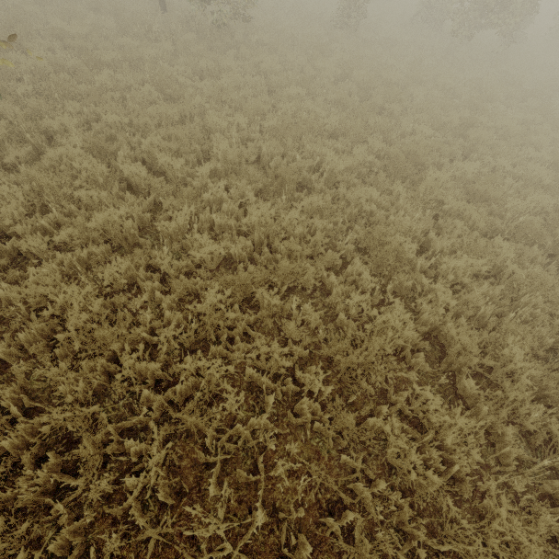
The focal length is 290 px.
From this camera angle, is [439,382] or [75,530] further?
[439,382]

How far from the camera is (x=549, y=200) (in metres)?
6.27

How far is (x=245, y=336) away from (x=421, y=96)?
10167mm

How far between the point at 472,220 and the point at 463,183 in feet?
6.58

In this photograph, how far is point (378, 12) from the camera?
16831 millimetres

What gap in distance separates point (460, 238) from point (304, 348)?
3763mm

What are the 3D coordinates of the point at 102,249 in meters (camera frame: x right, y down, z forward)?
(-2.70, -0.46, 4.50)

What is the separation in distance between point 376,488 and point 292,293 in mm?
2646

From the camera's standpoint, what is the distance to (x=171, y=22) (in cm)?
1085

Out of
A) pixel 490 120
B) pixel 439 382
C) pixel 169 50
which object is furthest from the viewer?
pixel 169 50

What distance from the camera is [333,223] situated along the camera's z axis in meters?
5.69

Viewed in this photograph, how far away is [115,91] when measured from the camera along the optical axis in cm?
776

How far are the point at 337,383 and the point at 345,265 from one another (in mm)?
2127

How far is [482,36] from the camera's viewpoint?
17207 mm

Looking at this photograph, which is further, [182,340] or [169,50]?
[169,50]

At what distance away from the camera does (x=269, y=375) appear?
12.0 ft

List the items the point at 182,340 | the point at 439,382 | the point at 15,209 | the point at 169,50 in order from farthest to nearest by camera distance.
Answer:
the point at 169,50, the point at 15,209, the point at 439,382, the point at 182,340

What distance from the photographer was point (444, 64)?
12422 millimetres

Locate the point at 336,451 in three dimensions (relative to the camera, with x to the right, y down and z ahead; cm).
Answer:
(65, 197, 337)

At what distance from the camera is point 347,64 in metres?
10.3

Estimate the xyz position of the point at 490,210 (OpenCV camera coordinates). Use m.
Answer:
(4.60, -1.51, 6.37)

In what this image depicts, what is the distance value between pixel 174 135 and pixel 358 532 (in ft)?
23.4
